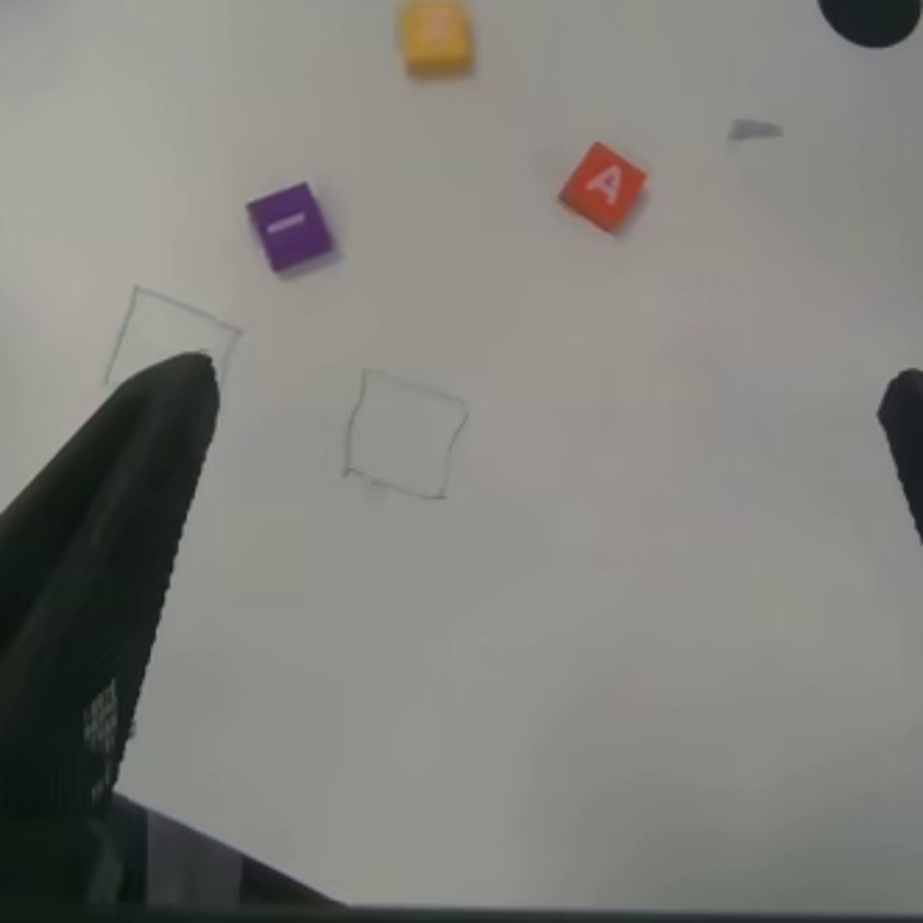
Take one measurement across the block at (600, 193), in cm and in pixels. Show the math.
Actual size ≈ 3.2 cm
Edge pixels: (586, 215), (624, 159)
Size in the image = √((624 − 586)² + (215 − 159)²) = 68 px
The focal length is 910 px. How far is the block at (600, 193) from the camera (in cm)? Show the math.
Depth = focal length × actual size / size in the image = 910 × 3.2 / 68 = 42.8 cm
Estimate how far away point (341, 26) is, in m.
0.435
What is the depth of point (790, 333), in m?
0.447
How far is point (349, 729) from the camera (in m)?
0.399
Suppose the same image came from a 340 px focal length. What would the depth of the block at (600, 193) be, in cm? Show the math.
Depth = focal length × actual size / size in the image = 340 × 3.2 / 68 = 16.0 cm
